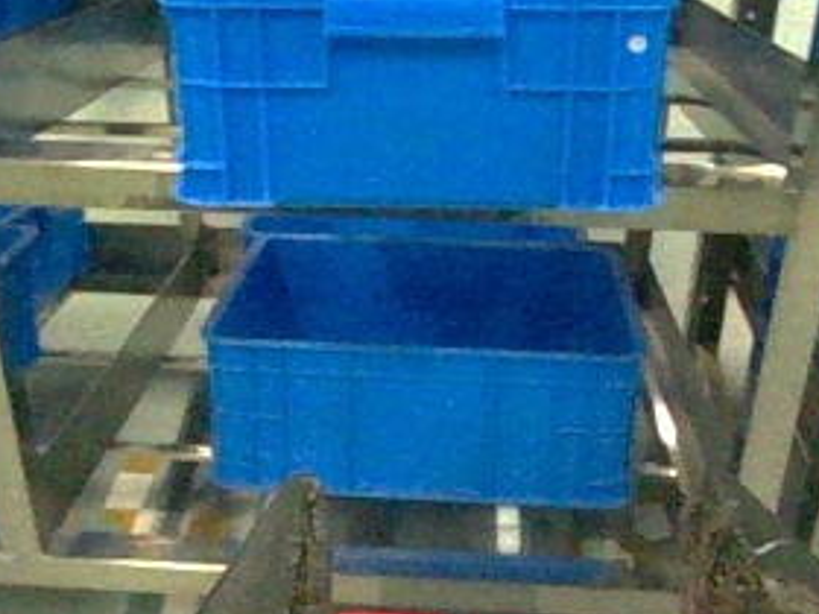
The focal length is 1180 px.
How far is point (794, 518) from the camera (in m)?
1.139
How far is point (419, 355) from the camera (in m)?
1.110
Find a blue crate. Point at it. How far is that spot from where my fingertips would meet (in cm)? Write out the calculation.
Where the fingertips would meet: at (504, 522), depth: about 10.1 cm
Blue crate: at (390, 366), depth: about 111.6 cm
Forward = object depth - fingertip depth = 111.6 - 10.1 = 101.5 cm
Right of the fingertips: about -1.8 cm
Down from the fingertips: about 8.2 cm
Straight-line distance = sqrt(forward^2 + right^2 + down^2) = sqrt(101.5^2 + (-1.8)^2 + 8.2^2) = 101.8 cm
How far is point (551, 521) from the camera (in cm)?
134.0
